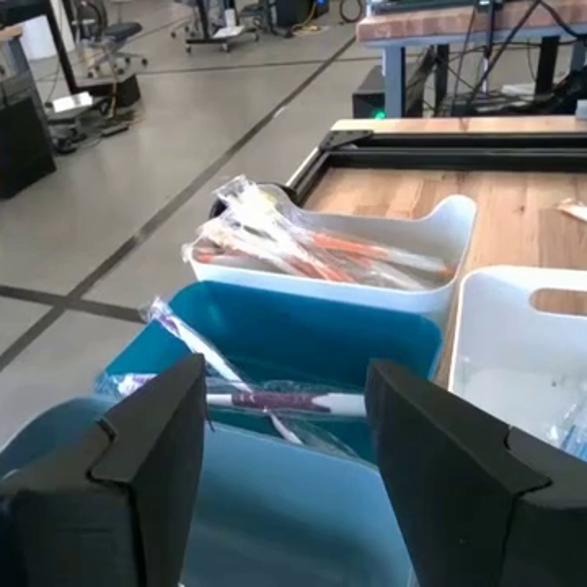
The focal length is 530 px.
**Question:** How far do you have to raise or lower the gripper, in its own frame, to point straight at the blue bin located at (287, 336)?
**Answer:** 10.1 cm down.

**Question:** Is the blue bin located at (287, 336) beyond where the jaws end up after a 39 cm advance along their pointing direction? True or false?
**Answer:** False.

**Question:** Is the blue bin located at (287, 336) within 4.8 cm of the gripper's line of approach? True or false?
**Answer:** False.

